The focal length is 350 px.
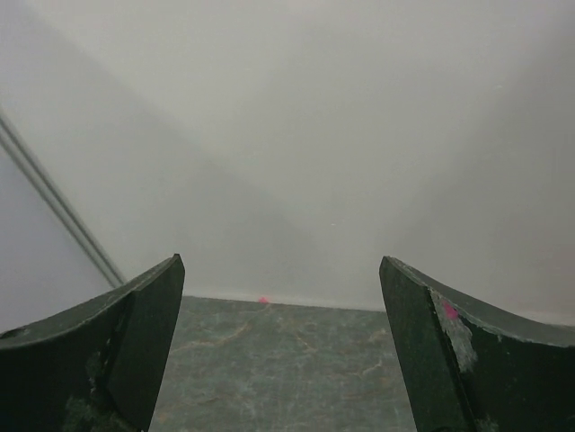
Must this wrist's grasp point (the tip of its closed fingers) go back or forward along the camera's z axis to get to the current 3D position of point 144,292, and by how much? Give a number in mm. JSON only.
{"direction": "back", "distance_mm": 41}

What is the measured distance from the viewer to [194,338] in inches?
28.91

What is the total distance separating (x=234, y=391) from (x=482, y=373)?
620 mm

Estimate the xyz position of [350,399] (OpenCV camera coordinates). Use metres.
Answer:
(0.102, 0.286, 0.549)

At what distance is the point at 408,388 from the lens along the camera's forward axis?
11.7cm

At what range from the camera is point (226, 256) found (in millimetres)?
734

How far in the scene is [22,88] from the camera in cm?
62.4

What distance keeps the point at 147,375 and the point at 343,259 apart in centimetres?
54.5

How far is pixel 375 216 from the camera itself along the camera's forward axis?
55.8cm

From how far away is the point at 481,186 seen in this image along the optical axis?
475 millimetres

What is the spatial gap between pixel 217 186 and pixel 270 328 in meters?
0.301

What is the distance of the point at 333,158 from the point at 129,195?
17.19 inches

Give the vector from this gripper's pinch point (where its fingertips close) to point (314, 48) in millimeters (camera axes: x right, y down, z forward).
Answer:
(37, -230, 286)

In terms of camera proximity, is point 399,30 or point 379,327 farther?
point 379,327

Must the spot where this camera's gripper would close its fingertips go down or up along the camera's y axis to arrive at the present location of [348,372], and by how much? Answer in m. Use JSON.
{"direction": "down", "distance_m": 0.239}

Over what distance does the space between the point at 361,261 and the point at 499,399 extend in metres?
0.565

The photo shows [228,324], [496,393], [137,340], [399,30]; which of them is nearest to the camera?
[496,393]

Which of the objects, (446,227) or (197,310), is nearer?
(446,227)

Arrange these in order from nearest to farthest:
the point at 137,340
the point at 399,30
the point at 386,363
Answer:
the point at 137,340, the point at 399,30, the point at 386,363

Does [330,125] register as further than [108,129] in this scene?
No

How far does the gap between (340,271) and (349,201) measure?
160mm

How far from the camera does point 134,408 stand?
0.331 ft

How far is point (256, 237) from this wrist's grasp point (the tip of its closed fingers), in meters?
0.527

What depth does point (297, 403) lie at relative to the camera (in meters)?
0.567

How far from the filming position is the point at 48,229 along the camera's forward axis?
0.770m

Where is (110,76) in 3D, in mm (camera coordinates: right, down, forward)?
(-277, -222, 551)

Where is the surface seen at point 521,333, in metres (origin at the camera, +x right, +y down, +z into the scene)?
(0.047, 0.023, 0.070)
